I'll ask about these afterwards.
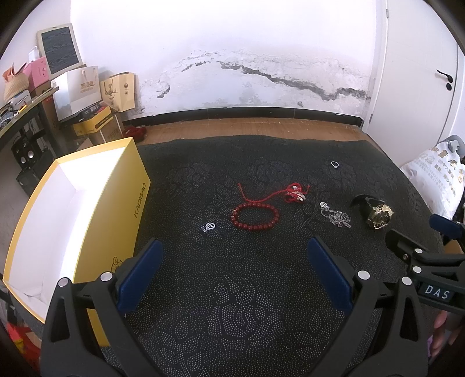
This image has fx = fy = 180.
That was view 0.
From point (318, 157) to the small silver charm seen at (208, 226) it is thirty centimetres.
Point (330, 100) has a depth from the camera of one hundred thirty-eight centimetres.
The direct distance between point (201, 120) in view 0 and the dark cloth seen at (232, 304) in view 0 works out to one hundred fifty-eight centimetres.
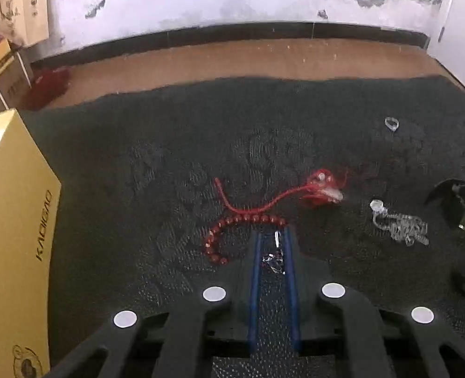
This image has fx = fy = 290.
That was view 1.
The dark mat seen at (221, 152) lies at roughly thirty centimetres from the camera.
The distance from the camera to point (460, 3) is ninety-six centimetres.
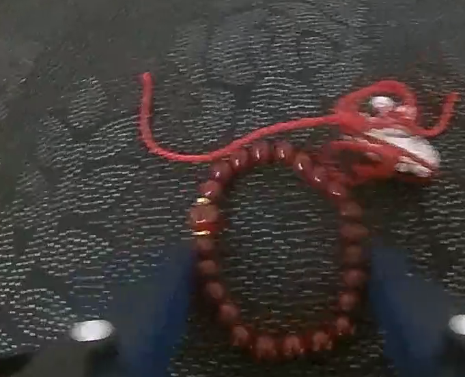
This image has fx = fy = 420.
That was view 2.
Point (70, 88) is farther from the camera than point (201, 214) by four centimetres.
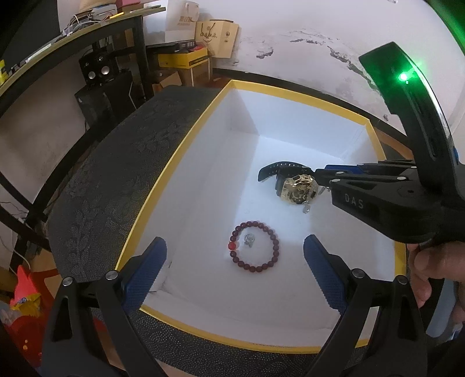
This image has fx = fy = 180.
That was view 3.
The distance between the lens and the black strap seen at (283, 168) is twenty-five centimetres.
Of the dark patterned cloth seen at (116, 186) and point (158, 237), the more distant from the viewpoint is the dark patterned cloth seen at (116, 186).
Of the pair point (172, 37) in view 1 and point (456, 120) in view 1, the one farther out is point (172, 37) in view 1.
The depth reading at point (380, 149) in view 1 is thirty centimetres.
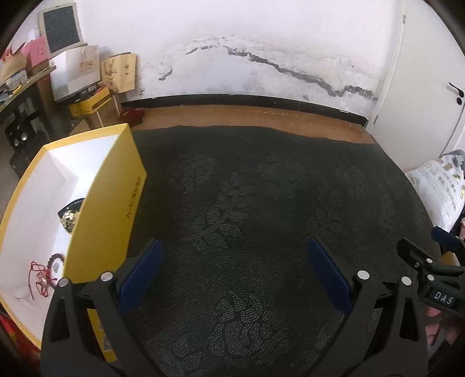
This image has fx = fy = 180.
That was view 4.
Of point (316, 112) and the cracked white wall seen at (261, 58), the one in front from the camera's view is the cracked white wall seen at (261, 58).
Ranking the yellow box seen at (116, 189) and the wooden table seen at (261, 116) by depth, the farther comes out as the wooden table.
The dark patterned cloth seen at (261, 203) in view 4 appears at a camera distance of twenty-seven centimetres.
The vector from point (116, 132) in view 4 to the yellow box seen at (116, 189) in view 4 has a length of nine centimetres.
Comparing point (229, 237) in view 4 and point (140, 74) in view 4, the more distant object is point (140, 74) in view 4.
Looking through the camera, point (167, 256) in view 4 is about twenty-one centimetres away.
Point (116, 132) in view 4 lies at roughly twenty-two centimetres from the camera.
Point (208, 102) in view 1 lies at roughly thirty-six centimetres from the camera.
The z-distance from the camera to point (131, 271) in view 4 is seven centimetres.
